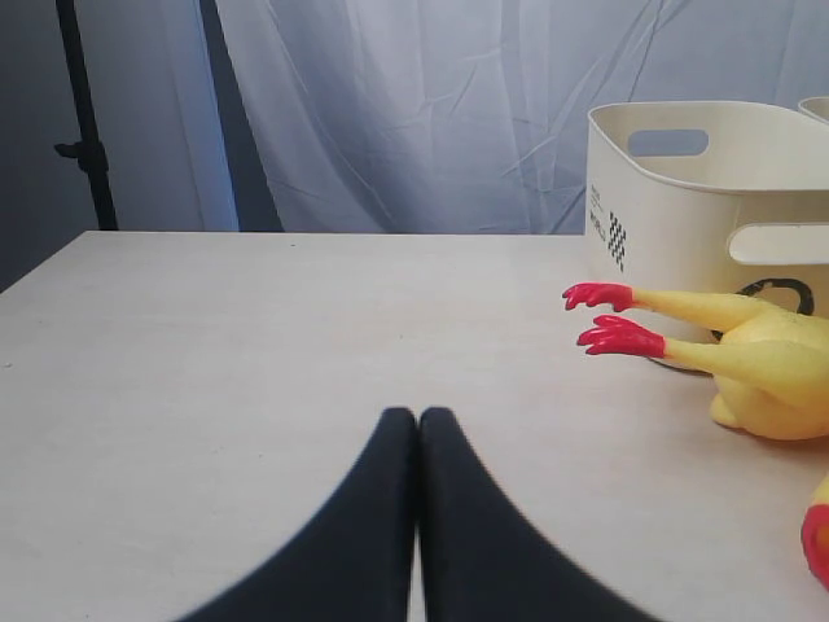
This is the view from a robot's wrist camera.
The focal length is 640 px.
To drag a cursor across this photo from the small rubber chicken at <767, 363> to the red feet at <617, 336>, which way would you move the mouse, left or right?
left
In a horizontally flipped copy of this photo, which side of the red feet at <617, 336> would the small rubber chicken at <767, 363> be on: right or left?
left
